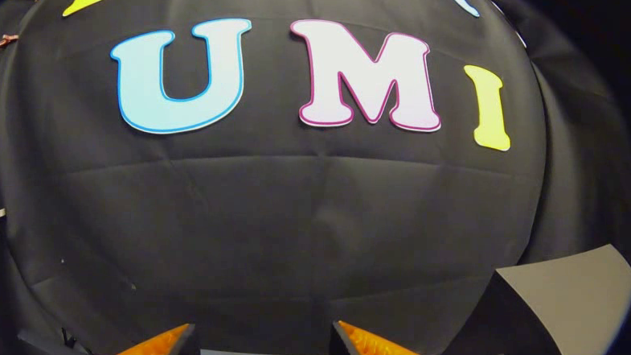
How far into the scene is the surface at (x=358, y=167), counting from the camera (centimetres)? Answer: approx. 52.8 centimetres
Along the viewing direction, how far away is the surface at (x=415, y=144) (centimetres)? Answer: approx. 55.0 centimetres
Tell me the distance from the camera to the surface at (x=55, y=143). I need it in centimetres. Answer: approx. 39.5 centimetres
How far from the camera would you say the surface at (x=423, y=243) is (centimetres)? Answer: approx. 57.8 centimetres
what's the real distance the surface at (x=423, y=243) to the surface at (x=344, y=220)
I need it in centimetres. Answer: approx. 21.9 centimetres
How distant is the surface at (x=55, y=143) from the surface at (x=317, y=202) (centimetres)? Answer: approx. 64.2 centimetres
